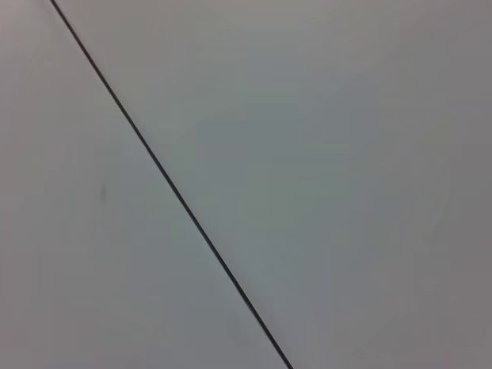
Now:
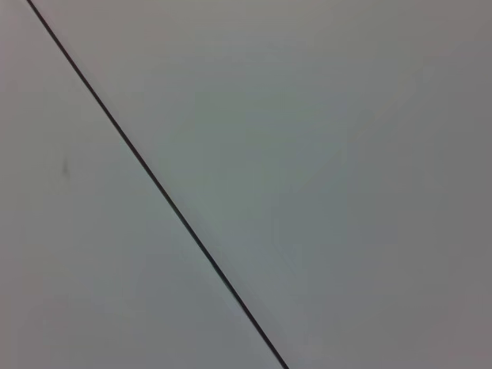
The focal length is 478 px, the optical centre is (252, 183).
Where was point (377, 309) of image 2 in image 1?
[395, 338]
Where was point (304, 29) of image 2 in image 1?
[330, 70]
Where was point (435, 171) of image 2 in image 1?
[452, 208]
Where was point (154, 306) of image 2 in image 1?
[183, 326]
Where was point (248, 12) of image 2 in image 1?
[278, 52]
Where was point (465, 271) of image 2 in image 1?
[480, 305]
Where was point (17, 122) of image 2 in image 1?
[61, 149]
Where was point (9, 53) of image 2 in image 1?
[56, 85]
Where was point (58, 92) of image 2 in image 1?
[100, 122]
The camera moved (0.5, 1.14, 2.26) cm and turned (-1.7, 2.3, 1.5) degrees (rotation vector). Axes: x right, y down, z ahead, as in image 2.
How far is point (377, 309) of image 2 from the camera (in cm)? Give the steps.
Same point in image 1: (395, 338)
Lens distortion: small
Corrected for the turn = (395, 338) rotated by (1.7, -2.3, -1.5) degrees = (377, 317)
Disparity in y = 317 - 309 = 8 px, too small to triangulate
Depth: about 30.4 cm
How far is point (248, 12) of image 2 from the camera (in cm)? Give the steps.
Same point in image 1: (278, 52)
Lens distortion: small
Corrected for the turn = (278, 52) rotated by (1.7, -2.3, -1.5) degrees = (255, 36)
Disparity in y = 36 - 12 = 24 px
Pixels from centre = 36 - 183 = -147 px
Depth = (focal length * move down - pixels from centre * move ahead) / disparity = (478 * 1.14 - (-147) * 2.26) / 24 = (544.92 - (-332.22)) / 24 = 877.14 / 24 = 36.5 cm
